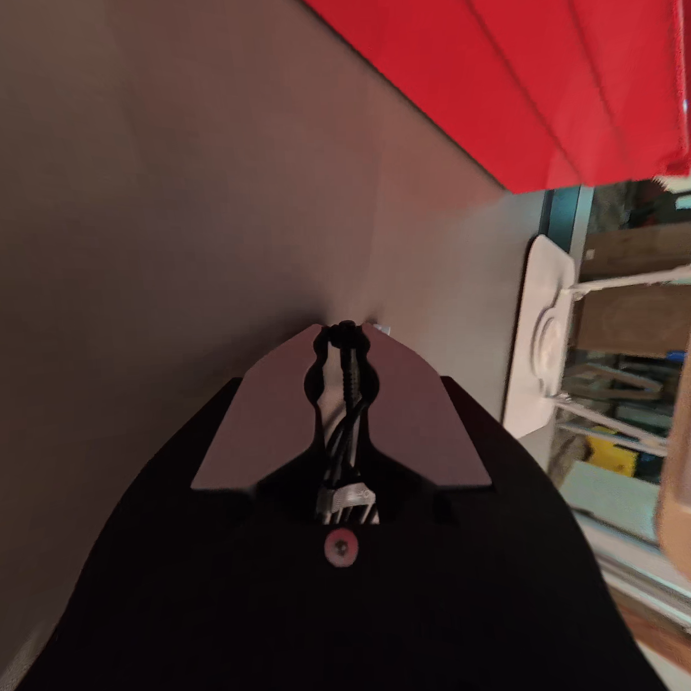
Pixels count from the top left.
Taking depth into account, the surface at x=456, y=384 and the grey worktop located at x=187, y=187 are 12 cm apart.
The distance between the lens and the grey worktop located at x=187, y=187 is 10 cm.
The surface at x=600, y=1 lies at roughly 10 cm from the camera.
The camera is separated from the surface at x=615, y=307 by 228 cm.
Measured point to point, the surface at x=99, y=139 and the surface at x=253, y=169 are 5 cm apart.
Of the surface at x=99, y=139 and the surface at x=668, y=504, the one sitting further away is the surface at x=668, y=504.
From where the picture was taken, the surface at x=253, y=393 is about 9 cm away.
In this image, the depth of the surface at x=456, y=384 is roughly 9 cm.
